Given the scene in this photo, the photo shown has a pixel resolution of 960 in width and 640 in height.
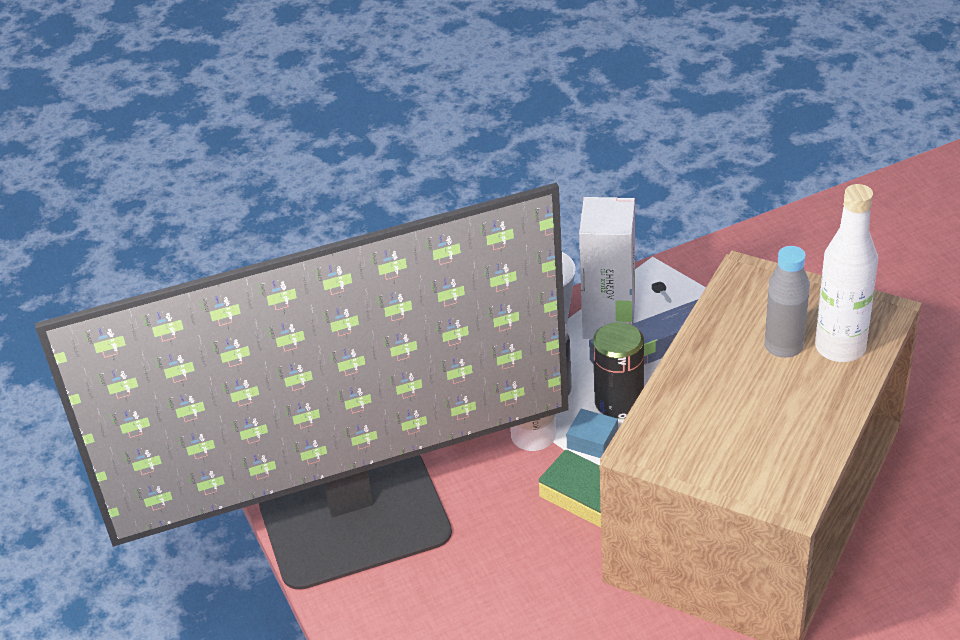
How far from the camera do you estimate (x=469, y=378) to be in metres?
1.935

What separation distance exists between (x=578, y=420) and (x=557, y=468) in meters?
0.092

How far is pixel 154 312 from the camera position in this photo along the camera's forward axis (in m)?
1.710

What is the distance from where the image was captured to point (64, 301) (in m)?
3.347

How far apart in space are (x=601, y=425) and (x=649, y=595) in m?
0.266

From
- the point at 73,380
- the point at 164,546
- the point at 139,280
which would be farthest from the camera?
the point at 139,280

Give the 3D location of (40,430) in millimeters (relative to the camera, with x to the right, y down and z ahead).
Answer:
(-845, 213, 3076)

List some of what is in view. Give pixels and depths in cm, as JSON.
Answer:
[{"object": "can", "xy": [617, 368], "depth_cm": 206.4}, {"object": "block", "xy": [591, 433], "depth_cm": 207.9}]

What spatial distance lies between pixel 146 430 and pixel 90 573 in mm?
1090

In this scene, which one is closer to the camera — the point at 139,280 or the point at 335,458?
the point at 335,458

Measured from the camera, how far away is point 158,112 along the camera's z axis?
150.72 inches

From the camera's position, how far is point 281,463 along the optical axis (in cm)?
192.1

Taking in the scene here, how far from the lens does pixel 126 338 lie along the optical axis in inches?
67.72

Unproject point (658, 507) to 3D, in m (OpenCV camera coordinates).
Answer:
(0.200, 0.210, 1.791)

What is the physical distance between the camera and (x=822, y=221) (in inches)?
94.55

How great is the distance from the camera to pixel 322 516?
203.1 cm

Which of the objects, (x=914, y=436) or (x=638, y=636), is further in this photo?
(x=914, y=436)

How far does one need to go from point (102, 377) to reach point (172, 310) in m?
0.113
